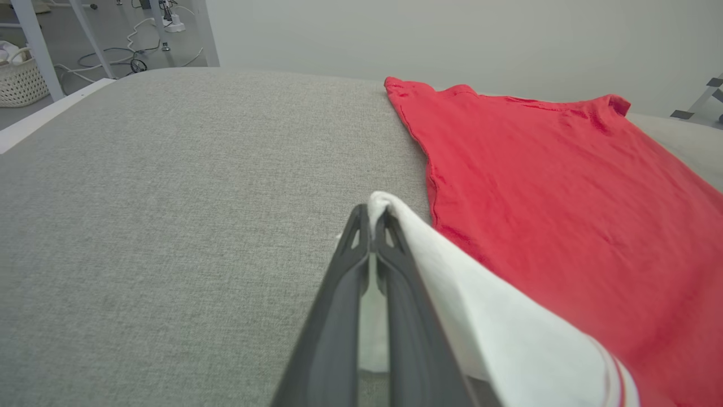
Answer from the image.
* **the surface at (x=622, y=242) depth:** 20.3 centimeters
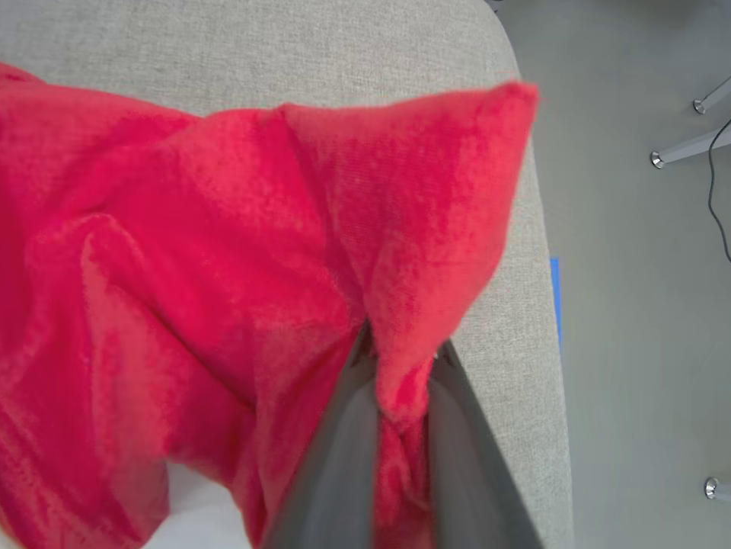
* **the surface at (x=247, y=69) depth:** 18.9 centimeters
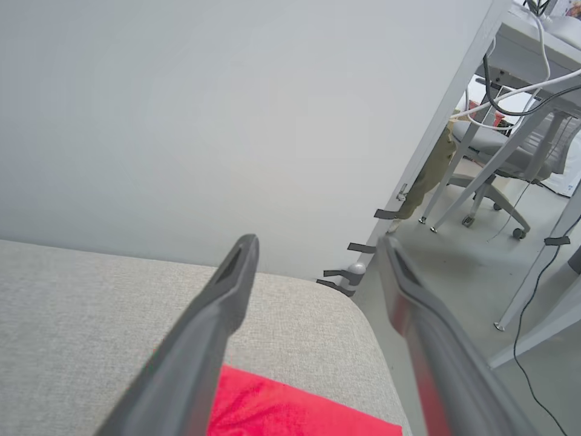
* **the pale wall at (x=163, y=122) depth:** 45.9 centimeters
